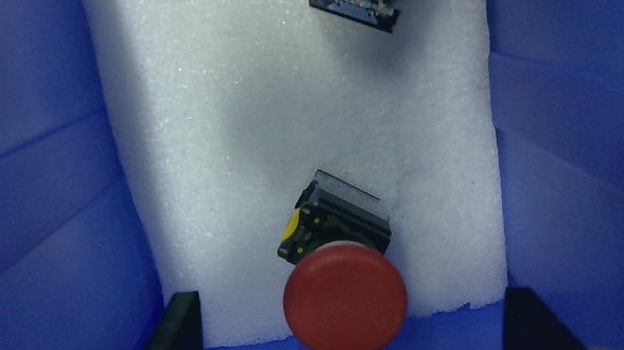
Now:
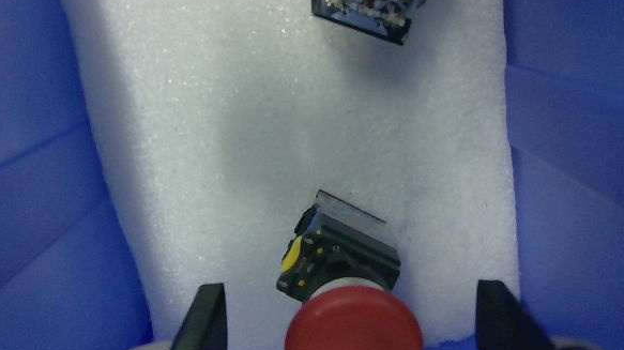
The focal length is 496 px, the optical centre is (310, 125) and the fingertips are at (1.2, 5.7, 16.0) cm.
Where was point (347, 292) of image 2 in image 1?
[338, 250]
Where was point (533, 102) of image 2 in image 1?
[514, 85]
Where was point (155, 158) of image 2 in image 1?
[166, 141]
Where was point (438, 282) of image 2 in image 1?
[429, 256]
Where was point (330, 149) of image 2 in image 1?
[327, 131]
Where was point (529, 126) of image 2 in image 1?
[513, 109]
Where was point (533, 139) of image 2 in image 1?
[517, 121]
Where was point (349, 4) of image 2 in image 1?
out of view
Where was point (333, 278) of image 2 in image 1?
[327, 242]
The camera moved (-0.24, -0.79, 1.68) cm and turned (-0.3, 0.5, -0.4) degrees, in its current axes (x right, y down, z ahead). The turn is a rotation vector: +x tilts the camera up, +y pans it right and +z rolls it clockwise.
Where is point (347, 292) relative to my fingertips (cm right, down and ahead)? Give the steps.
In image 1: (338, 250)
Lens distortion: small
Corrected for the turn = (338, 250) rotated by (0.3, -0.5, 0.4) degrees = (333, 247)
Parallax in y = 247 − 292 = -45 px
Pixels from centre = 247 − 125 = 122 px
Depth = (focal length × move down − pixels from centre × move ahead) / parallax = (496 × (-0.79) − 122 × 1.68) / (-45) = (-391.84 − 204.96) / (-45) = -596.8 / (-45) = 13.3 cm
Right of the camera = (x − centre x) × depth / focal length = (347 − 310) × 13.3 / 496 = 1.0 cm
Down from the camera = (y − centre y) × depth / focal length = (292 − 125) × 13.3 / 496 = 4.5 cm
From the fingertips = (right, down, depth) − fingertips = (1.0, 4.5, 13.3) − (1.2, 5.7, 16.0) = (-0.2, -1.2, -2.7) cm
Would closing now pinch that exact spot? maybe
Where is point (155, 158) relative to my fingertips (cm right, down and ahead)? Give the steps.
In image 1: (166, 141)
Lens distortion: small
Corrected for the turn = (166, 141) rotated by (0.3, -0.5, 0.4) degrees = (161, 137)
Parallax in y = 137 − 158 = -21 px
Pixels from centre = 137 − 125 = 12 px
Depth = (focal length × move down − pixels from centre × move ahead) / parallax = (496 × (-0.79) − 12 × 1.68) / (-21) = (-391.84 − 20.16) / (-21) = -412 / (-21) = 19.6 cm
Right of the camera = (x − centre x) × depth / focal length = (155 − 310) × 19.6 / 496 = -6.1 cm
Down from the camera = (y − centre y) × depth / focal length = (158 − 125) × 19.6 / 496 = 1.3 cm
From the fingertips = (right, down, depth) − fingertips = (-6.1, 1.3, 19.6) − (1.2, 5.7, 16.0) = (-7.3, -4.4, 3.6) cm
Would closing now pinch that exact spot? no
